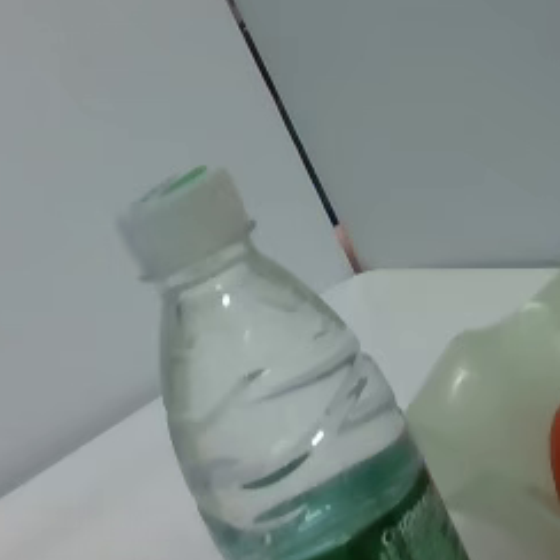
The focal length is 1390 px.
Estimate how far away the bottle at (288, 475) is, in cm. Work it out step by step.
Real size ≈ 5.9 cm
Endpoints: (201, 516), (405, 421)
Apparent size = √((405 − 201)² + (516 − 421)²) = 225 px
Distance from the camera = focal length × real size / apparent size = 1390 × 5.9 / 225 = 36.4 cm
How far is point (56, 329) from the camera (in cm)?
84.9
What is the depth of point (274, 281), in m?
0.364
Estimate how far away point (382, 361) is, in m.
0.740
